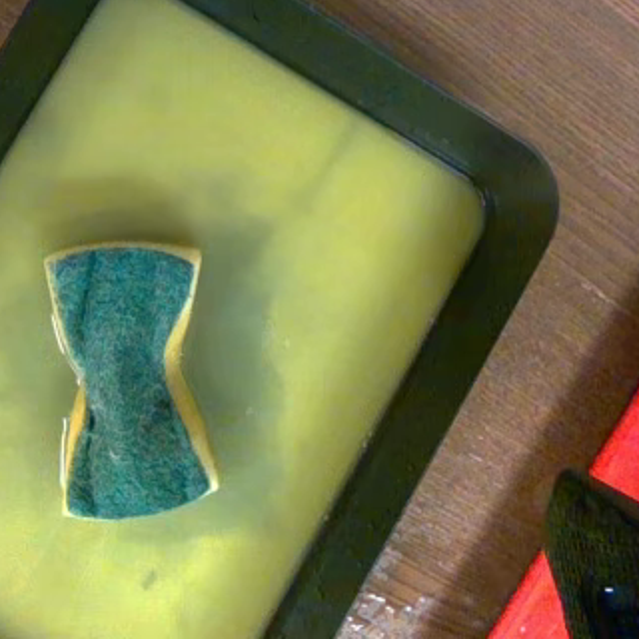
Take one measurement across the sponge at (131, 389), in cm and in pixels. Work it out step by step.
Real size ≈ 9.2 cm
Edges: (120, 243), (142, 517)
Size in pixels = √((142 - 120)² + (517 - 243)²) = 275 px
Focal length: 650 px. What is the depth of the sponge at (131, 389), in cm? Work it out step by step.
Depth = focal length · real size / size in pixels = 650 · 9.2 / 275 = 21.7 cm
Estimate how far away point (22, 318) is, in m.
0.237
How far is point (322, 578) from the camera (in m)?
0.234
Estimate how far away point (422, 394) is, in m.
0.239
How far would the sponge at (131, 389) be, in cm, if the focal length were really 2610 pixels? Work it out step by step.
Depth = focal length · real size / size in pixels = 2610 · 9.2 / 275 = 87.3 cm
